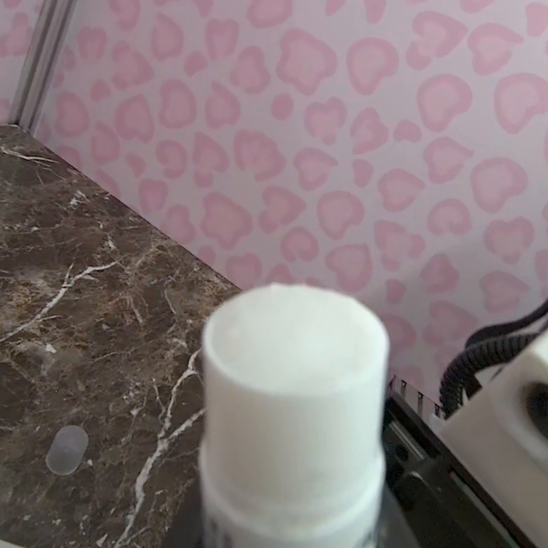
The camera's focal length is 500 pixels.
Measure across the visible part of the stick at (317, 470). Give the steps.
Physical size ≈ 2.4 cm
Edge pixels: (198, 468), (385, 472)
Apparent size = √((385 − 198)² + (472 − 468)²) = 187 px
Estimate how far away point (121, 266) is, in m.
0.638
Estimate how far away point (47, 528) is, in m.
0.356
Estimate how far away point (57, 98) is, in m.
0.828
